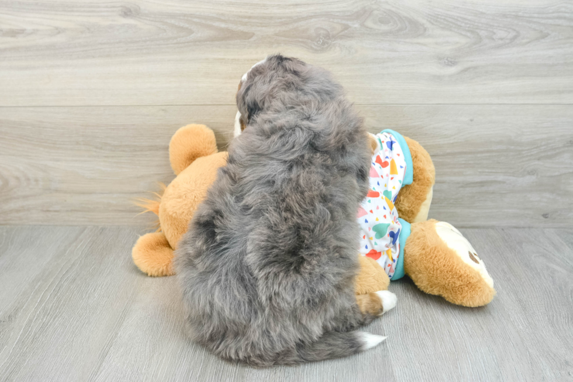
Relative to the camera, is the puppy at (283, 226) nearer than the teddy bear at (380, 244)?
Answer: Yep.
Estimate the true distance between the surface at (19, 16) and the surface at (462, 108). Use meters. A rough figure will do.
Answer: Straight line: 0.59 meters.
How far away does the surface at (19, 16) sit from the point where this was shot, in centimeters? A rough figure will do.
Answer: I'd say 72 centimeters.
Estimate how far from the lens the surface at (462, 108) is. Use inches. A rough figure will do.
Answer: Maybe 29 inches.
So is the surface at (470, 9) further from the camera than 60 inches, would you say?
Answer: Nope.
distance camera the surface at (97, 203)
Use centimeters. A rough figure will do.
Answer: 82 centimeters from the camera.
